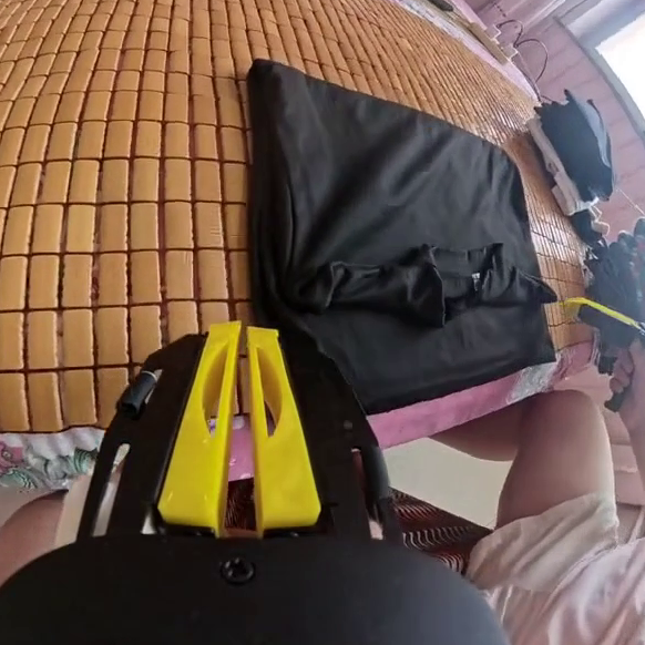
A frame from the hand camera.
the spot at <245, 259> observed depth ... 0.253 metres
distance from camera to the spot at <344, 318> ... 0.278 metres
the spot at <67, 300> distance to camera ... 0.176 metres
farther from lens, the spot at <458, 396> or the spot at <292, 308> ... the spot at <458, 396>
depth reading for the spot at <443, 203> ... 0.383 metres
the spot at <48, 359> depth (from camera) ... 0.162 metres
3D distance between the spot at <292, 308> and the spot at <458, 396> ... 0.247 metres
